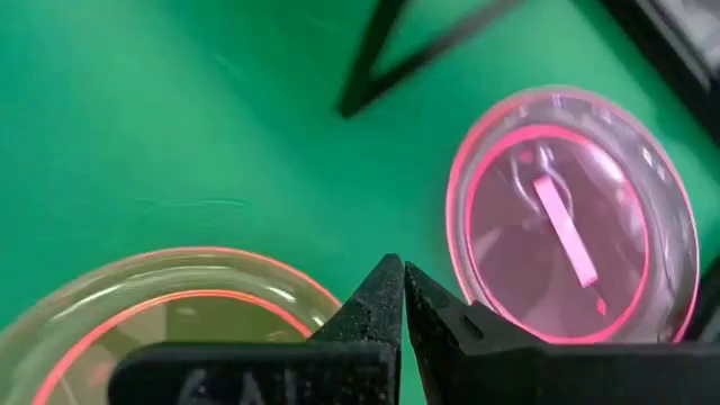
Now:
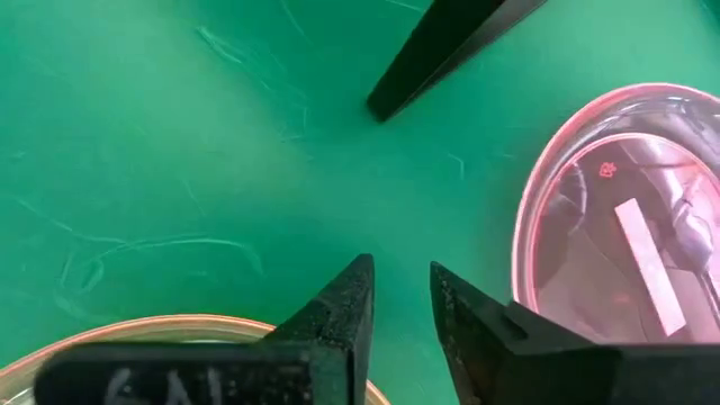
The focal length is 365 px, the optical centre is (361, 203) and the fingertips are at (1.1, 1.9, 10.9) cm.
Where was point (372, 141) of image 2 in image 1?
[341, 134]
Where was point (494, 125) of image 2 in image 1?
[437, 123]
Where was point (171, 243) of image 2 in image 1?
[195, 203]
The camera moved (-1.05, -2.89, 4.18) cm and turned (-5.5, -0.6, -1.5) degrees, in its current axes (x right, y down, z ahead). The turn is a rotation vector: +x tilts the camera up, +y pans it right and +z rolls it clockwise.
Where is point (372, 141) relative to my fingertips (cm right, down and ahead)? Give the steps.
Same point in image 1: (341, 134)
Lens distortion: small
With the camera's turn undone = (341, 134) rotated by (5.5, 0.6, 1.5) degrees = (347, 97)
Disparity in y = 97 - 141 = -44 px
Pixels from centre = 97 - 203 = -106 px
Depth = (focal length * move down - pixels from centre * move ahead) / disparity = (365 * (-2.89) - (-106) * 4.18) / (-44) = (-1054.85 - (-443.08)) / (-44) = -611.77 / (-44) = 13.9 cm
Right of the camera = (x - centre x) * depth / focal length = (372 - 361) * 13.9 / 365 = 0.4 cm
Down from the camera = (y - centre y) * depth / focal length = (141 - 203) * 13.9 / 365 = -2.4 cm
From the fingertips = (right, down, depth) - fingertips = (0.4, -2.4, 13.9) - (1.1, 1.9, 10.9) = (-0.7, -4.3, 3.0) cm
Between the fingers? no
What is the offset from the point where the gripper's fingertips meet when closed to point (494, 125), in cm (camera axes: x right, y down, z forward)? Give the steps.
Same point in image 1: (437, 123)
Lens distortion: small
With the camera's turn undone = (437, 123) rotated by (5.5, 0.6, 1.5) degrees = (446, 87)
Disparity in x = 446 - 494 = -48 px
Pixels from centre = 446 - 361 = 85 px
Depth = (focal length * move right - pixels from centre * move ahead) / disparity = (365 * (-1.05) - 85 * 4.18) / (-48) = (-383.25 - 355.3) / (-48) = -738.55 / (-48) = 15.4 cm
Right of the camera = (x - centre x) * depth / focal length = (494 - 361) * 15.4 / 365 = 5.6 cm
Down from the camera = (y - centre y) * depth / focal length = (125 - 203) * 15.4 / 365 = -3.3 cm
From the fingertips = (right, down, depth) - fingertips = (5.6, -3.3, 15.4) - (1.1, 1.9, 10.9) = (4.5, -5.2, 4.5) cm
Between the fingers? no
